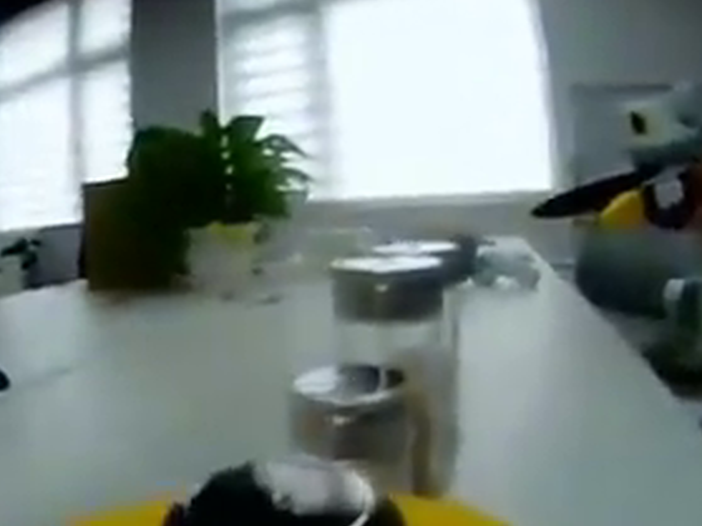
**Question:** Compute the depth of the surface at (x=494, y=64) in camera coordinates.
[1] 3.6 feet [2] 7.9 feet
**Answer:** 2

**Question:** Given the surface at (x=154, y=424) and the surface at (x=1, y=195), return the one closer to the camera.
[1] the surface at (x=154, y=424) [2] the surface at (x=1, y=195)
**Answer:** 1

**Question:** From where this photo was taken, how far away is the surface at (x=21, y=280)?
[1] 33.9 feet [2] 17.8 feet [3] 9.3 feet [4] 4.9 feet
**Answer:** 3

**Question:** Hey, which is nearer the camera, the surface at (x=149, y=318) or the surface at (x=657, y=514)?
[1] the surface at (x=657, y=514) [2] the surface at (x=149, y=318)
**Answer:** 1

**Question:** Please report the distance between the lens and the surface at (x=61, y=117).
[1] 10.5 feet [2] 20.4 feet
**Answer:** 1

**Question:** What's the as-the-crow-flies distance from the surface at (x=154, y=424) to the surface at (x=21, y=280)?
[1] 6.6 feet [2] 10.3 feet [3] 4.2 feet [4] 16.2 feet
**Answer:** 2

